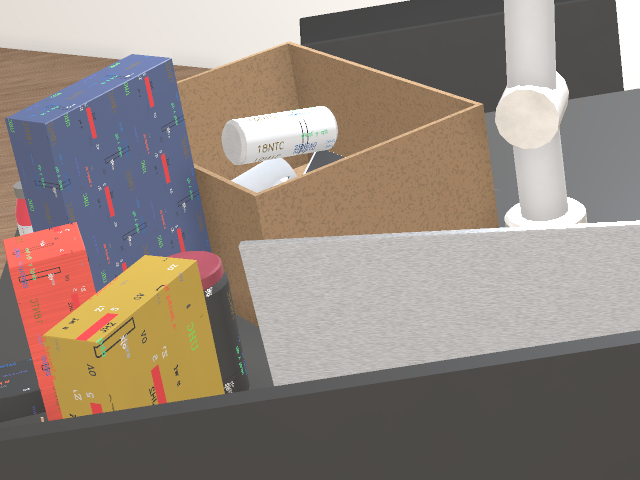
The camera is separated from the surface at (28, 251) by 163 cm.
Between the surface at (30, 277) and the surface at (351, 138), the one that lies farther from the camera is the surface at (351, 138).
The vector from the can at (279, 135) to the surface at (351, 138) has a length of 18 cm.
